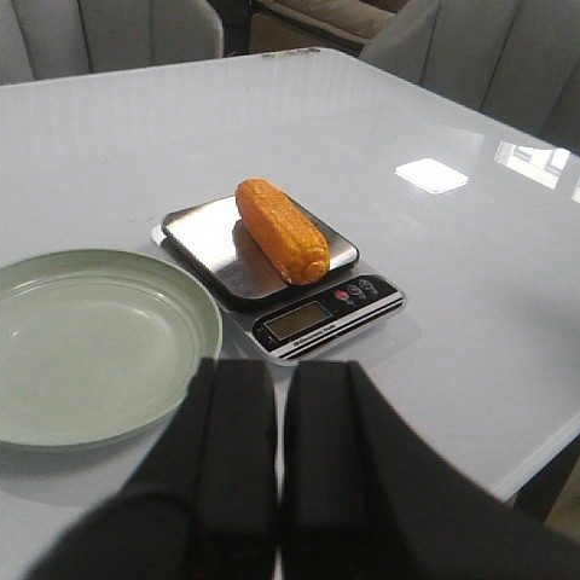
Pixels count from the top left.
the corn, width
Give it in inches. -> My estimate is 1.7 inches.
